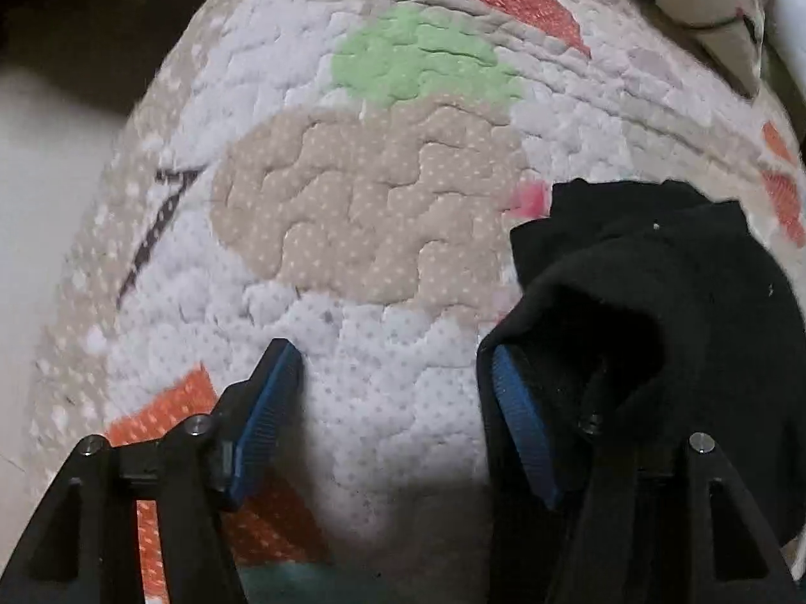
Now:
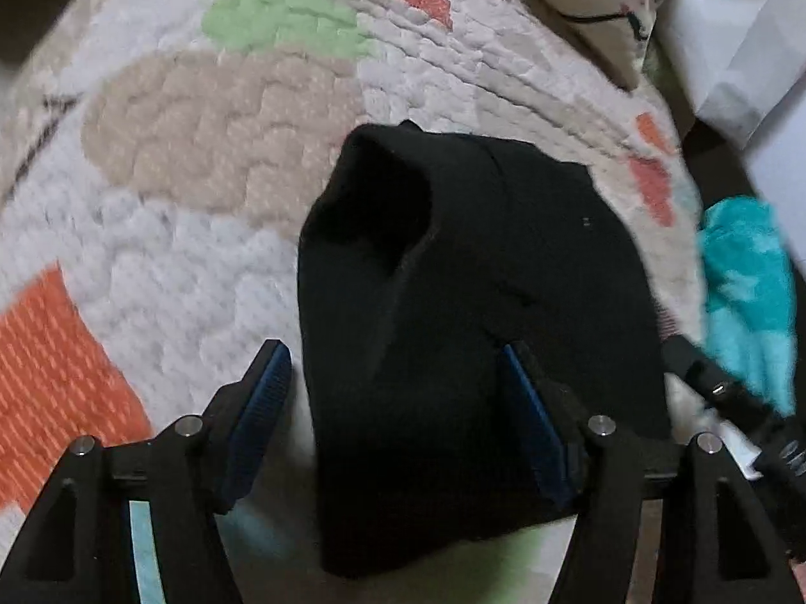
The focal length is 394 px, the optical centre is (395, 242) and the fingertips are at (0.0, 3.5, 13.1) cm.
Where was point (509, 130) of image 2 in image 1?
[661, 166]
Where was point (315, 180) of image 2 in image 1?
[491, 255]
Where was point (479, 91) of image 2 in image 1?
[627, 126]
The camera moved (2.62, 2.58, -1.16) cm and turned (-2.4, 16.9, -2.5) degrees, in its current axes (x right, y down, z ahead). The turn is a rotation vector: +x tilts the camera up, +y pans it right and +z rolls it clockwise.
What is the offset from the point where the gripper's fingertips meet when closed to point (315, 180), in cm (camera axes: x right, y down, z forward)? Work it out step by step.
Same point in image 1: (491, 255)
Lens distortion: small
Without the rotation = (491, 255) rotated by (2.4, -16.9, 2.5) degrees = (373, 240)
Shift in y = 240 - 180 = 60 px
Pixels from centre = 240 - 242 = -2 px
Depth = (focal length * move down - pixels from centre * move ahead) / shift = (394 * 2.58 - (-2) * (-1.16)) / 60 = (1016.52 - 2.32) / 60 = 1014.2 / 60 = 16.9 cm
Right of the camera = (x - centre x) * depth / focal length = (315 - 395) * 16.9 / 394 = -3.4 cm
Down from the camera = (y - centre y) * depth / focal length = (180 - 242) * 16.9 / 394 = -2.7 cm
From the fingertips = (right, down, depth) - fingertips = (-3.4, -2.7, 16.9) - (0.0, 3.5, 13.1) = (-3.4, -6.2, 3.8) cm
Between the fingers? no
